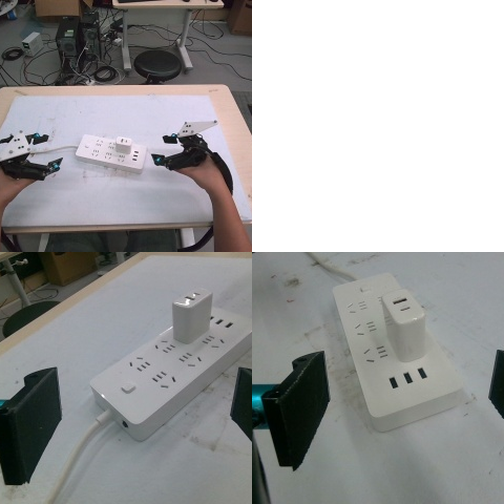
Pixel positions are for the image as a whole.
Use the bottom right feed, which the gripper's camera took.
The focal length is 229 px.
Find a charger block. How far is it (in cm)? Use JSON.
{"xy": [405, 323], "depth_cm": 18.3}
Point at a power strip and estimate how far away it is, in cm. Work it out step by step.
Pixel: (400, 373)
Opposite edges: (353, 360), (430, 338)
Apparent span = √((430 - 353)² + (360 - 338)²) = 80 px
Real span ≈ 8.1 cm
Distance = focal length · real span / apparent span = 229 · 8.1 / 80 = 23.2 cm
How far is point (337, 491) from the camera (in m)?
0.18
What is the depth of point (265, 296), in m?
0.37
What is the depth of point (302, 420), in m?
0.09
